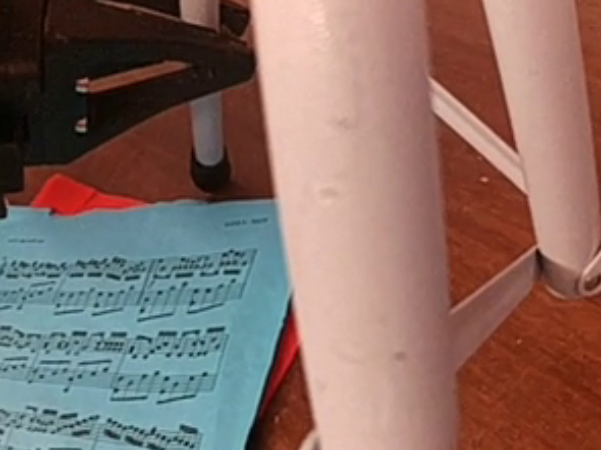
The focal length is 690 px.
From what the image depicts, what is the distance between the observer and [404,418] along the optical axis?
2.16 inches

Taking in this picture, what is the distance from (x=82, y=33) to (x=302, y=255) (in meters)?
0.168

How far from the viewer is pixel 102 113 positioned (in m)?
0.228

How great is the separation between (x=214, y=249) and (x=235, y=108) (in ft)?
0.358

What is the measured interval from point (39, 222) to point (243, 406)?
191 mm

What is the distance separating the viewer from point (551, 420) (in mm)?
194

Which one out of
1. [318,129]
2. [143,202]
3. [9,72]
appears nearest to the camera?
[318,129]

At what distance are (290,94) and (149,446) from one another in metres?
0.223

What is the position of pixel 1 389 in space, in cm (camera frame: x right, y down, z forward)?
(-14.2, 7.3, 29.8)

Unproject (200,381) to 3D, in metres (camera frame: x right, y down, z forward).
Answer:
(-0.039, 0.059, 0.257)

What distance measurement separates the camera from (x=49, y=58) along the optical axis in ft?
0.635

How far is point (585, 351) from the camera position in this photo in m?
0.204

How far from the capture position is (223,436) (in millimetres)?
236

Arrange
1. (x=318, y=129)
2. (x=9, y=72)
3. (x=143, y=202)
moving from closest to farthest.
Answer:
1. (x=318, y=129)
2. (x=9, y=72)
3. (x=143, y=202)

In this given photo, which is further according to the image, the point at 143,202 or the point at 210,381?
the point at 143,202

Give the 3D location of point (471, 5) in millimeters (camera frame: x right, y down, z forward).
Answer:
(92, -125, 367)

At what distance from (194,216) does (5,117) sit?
138 mm

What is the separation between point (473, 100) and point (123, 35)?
171 mm

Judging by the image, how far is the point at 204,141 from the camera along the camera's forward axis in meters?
0.298

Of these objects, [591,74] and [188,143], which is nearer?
[591,74]

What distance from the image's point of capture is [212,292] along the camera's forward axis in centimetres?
28.5

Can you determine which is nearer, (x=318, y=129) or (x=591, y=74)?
(x=318, y=129)

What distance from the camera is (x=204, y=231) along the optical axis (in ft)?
1.030
